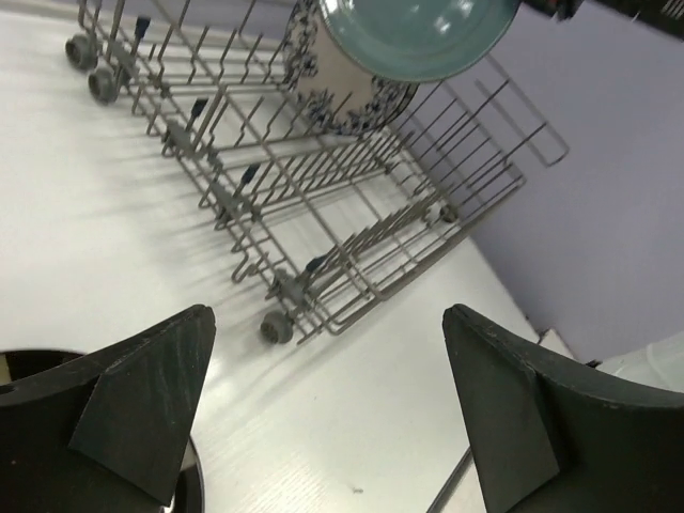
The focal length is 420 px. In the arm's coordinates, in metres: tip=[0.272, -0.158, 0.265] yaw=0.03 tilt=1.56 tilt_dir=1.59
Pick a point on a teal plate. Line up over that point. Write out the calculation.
Teal plate: at (404, 40)
Going straight down, the gripper lands at: (150, 457)
Offset right in the image ≈ 0.101 m
Offset up in the image ≈ 0.378 m
Image right, in the arm's axes = (cos(yaw), sin(yaw)) = (cos(0.03), sin(0.03)) = (1.000, 0.030)
Image up, in the arm's axes = (-sin(yaw), cos(yaw)) = (-0.030, 1.000)
Move = offset right * image right + offset up * image up = 0.101 * (1.000, 0.030) + 0.378 * (-0.030, 1.000) = (0.090, 0.381) m
Goal = tip + move = (0.272, -0.158) + (0.090, 0.381) = (0.362, 0.223) m
Distance to move = sqrt(0.090^2 + 0.381^2) = 0.391 m
Lined up already (within 0.02 m)? 0.391 >= 0.02, so no
